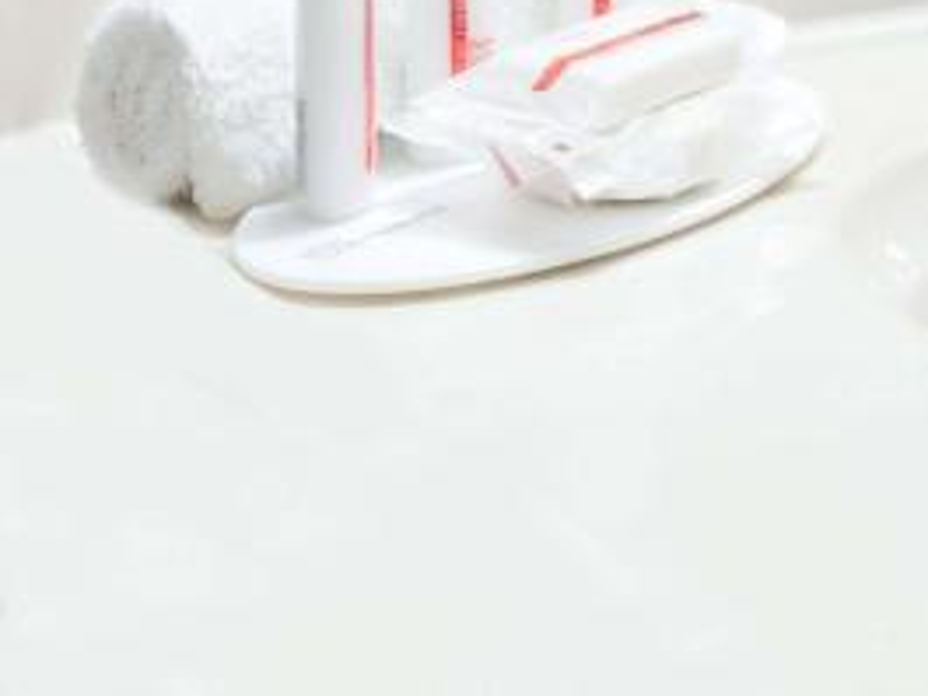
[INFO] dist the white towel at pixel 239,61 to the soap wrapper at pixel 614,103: 10.2cm
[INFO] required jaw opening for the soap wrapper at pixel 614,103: 5.0cm
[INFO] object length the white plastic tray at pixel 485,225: 15.9cm
